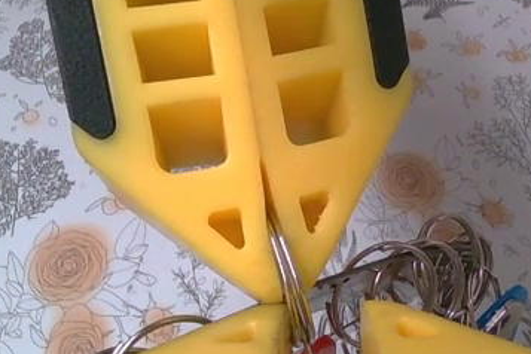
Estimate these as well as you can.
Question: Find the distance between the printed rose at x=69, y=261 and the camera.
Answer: 297 millimetres

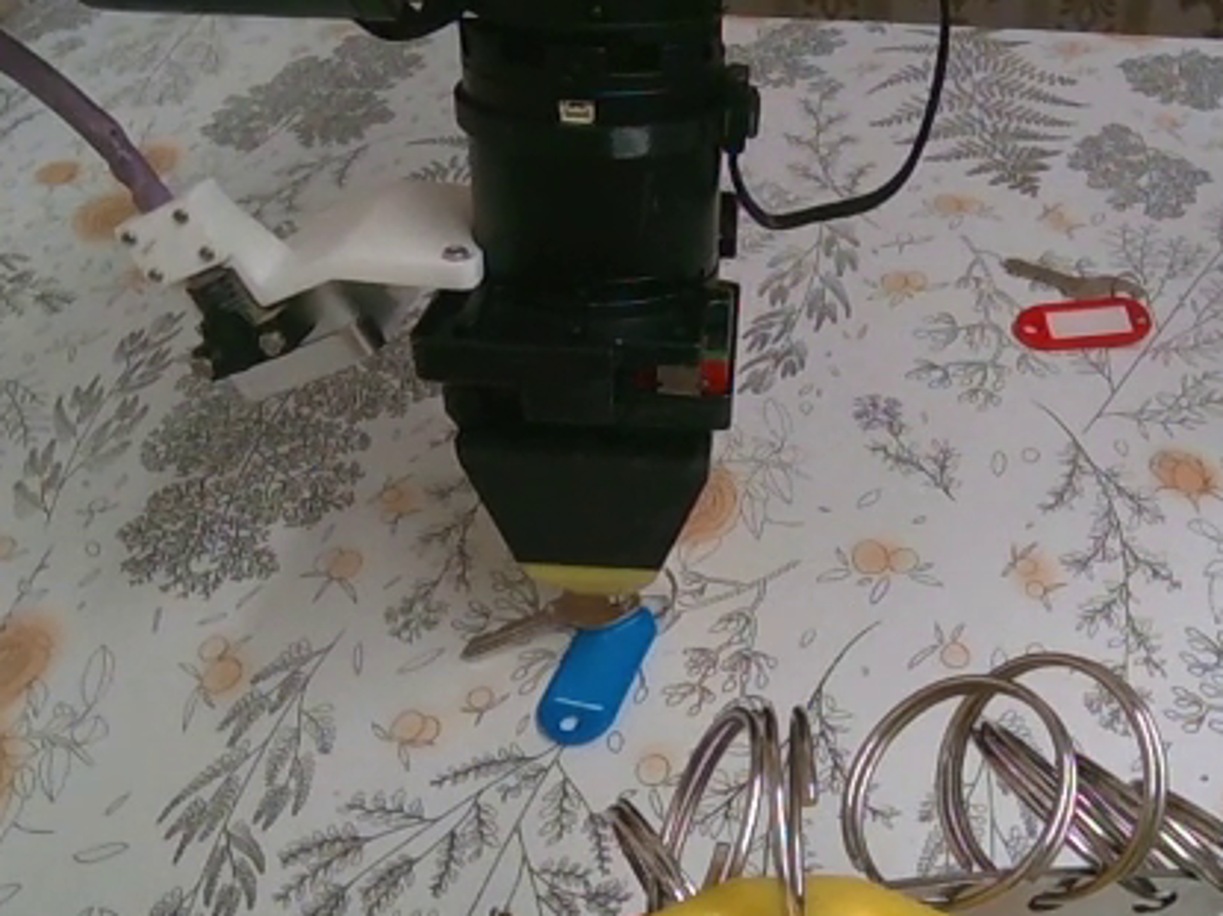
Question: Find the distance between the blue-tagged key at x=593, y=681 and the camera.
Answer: 313 millimetres

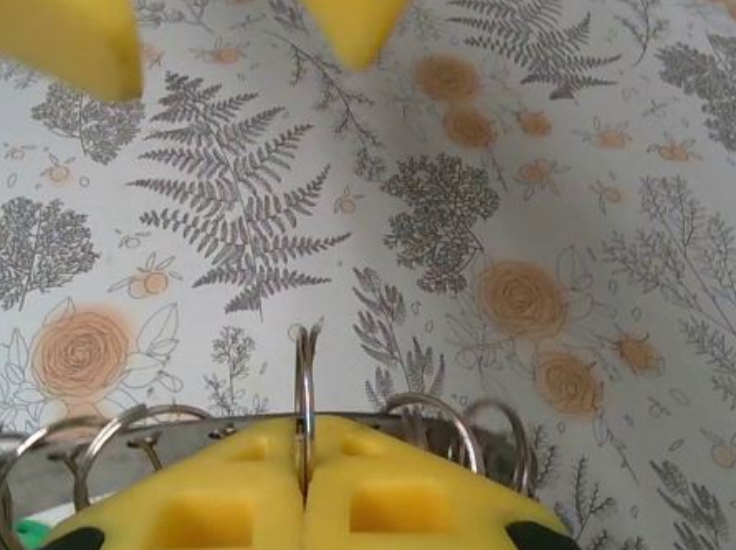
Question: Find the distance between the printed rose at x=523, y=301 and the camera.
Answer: 295 millimetres

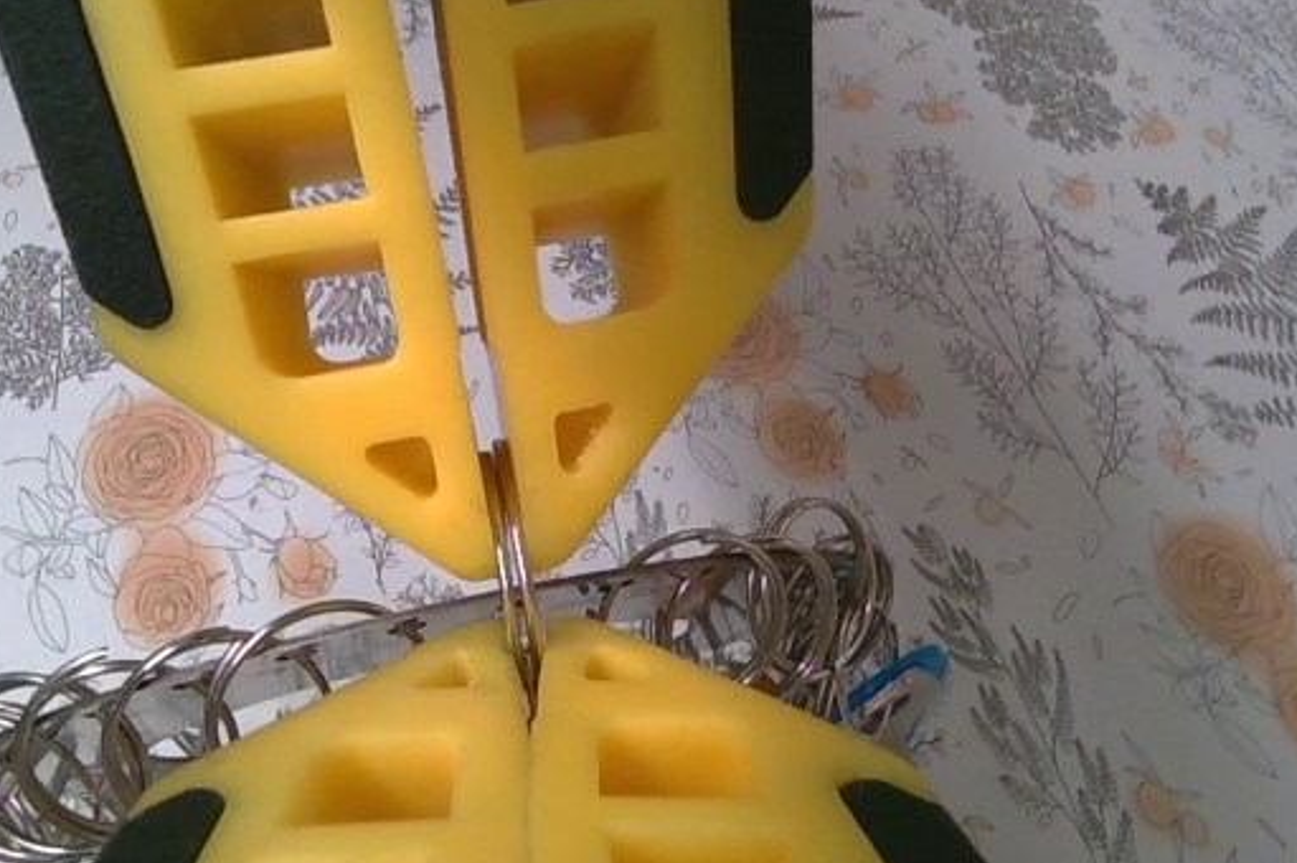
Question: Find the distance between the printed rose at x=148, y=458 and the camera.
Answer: 297 millimetres

